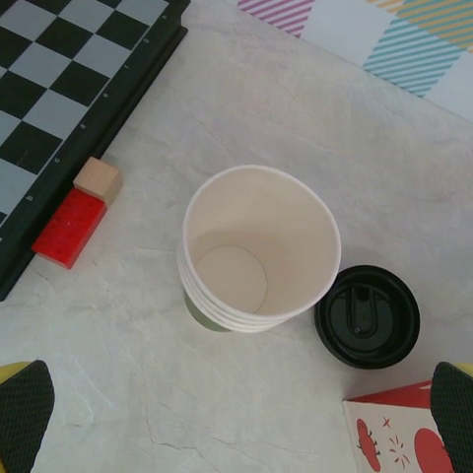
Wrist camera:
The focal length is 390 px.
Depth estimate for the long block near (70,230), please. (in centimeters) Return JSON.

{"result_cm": 32.7}

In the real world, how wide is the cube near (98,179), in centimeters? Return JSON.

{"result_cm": 3.8}

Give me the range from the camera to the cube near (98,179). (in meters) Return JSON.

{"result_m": 0.337}

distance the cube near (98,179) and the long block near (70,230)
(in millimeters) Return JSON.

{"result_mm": 49}

